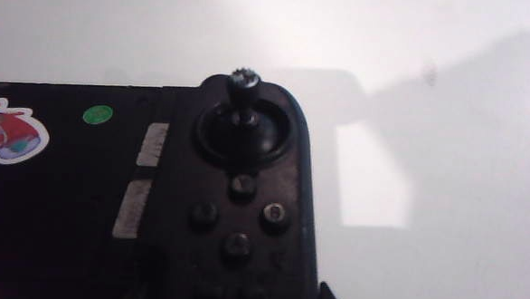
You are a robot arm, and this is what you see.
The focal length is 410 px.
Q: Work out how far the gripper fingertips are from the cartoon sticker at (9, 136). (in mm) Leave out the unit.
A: 97
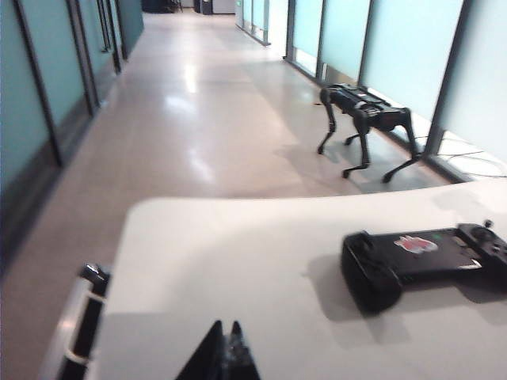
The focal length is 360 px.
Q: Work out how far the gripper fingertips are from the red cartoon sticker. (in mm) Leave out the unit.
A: 423
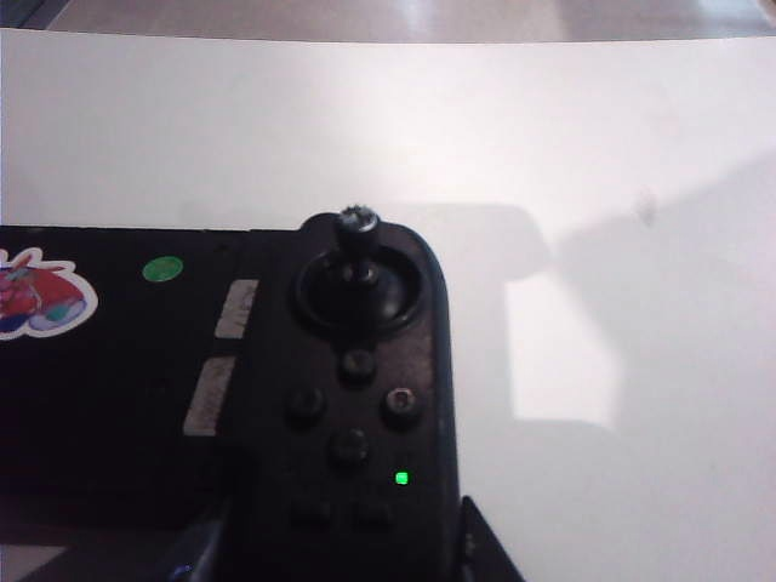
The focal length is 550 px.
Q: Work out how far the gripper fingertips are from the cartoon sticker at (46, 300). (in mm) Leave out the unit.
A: 97
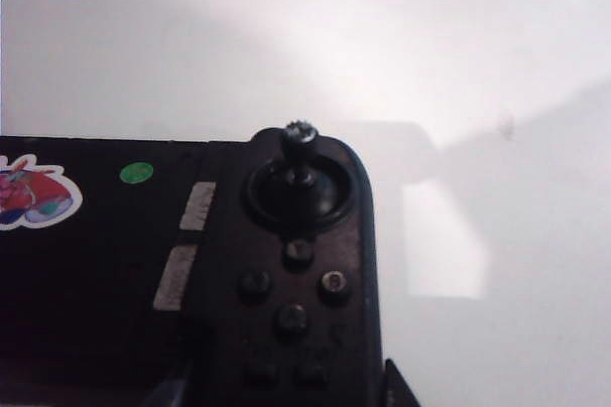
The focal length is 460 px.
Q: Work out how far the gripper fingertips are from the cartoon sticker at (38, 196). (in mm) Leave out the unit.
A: 98
